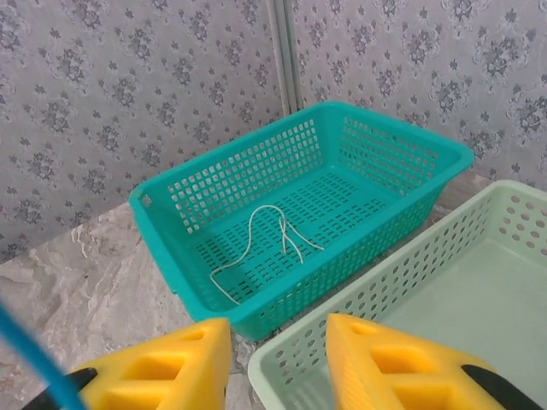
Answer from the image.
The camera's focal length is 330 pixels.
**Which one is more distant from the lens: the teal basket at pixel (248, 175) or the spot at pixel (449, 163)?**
The teal basket at pixel (248, 175)

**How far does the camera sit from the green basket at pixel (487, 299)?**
About 13.5 in

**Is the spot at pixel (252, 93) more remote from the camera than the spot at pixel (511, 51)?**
Yes

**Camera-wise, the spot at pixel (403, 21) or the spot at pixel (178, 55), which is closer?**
The spot at pixel (403, 21)

